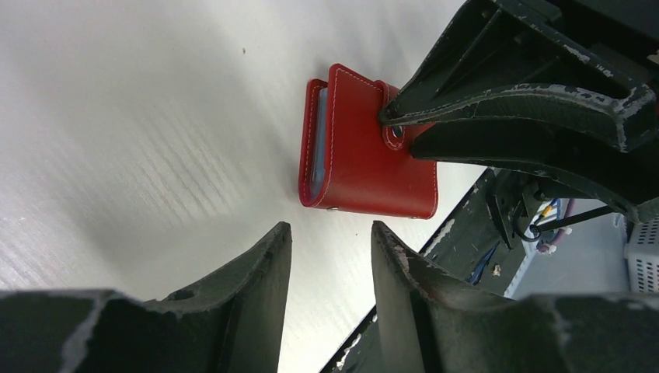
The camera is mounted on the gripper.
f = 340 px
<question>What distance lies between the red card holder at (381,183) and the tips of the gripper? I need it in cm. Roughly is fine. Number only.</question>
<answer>6</answer>
